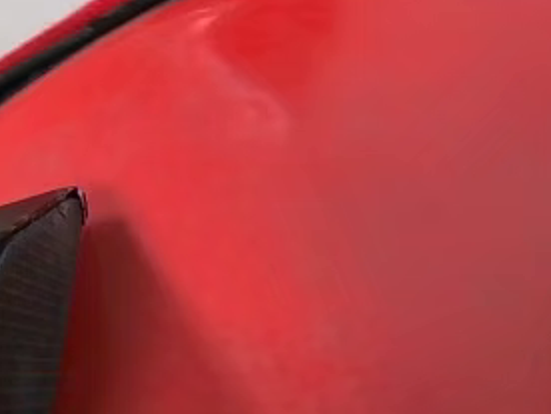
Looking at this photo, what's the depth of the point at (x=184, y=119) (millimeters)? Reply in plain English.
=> The distance from the camera to the point at (x=184, y=119) is 113 mm.
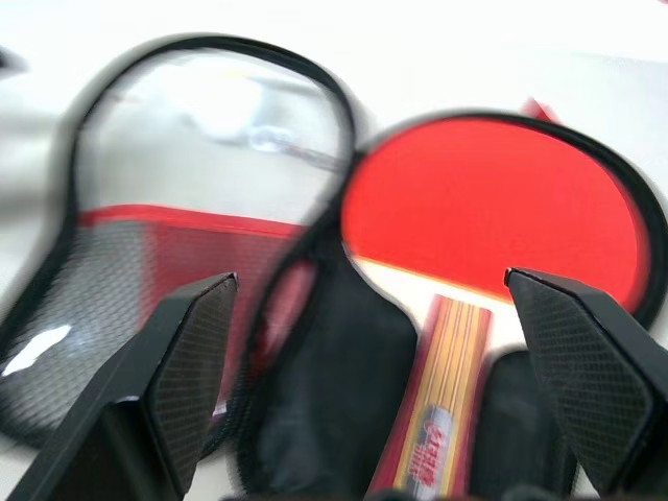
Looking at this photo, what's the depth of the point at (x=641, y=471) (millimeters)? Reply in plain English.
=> The distance from the camera to the point at (x=641, y=471) is 61 mm.
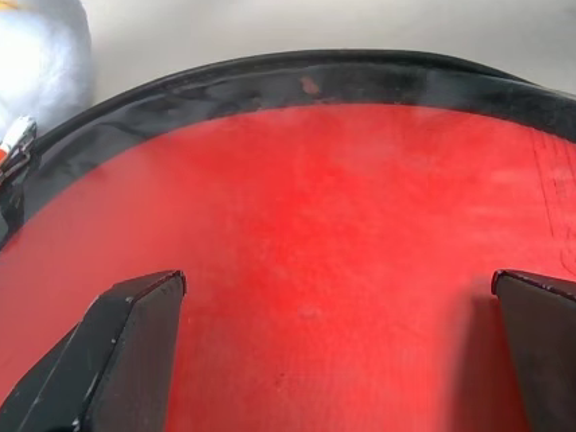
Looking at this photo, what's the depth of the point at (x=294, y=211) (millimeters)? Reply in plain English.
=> The distance from the camera to the point at (x=294, y=211) is 127 mm.
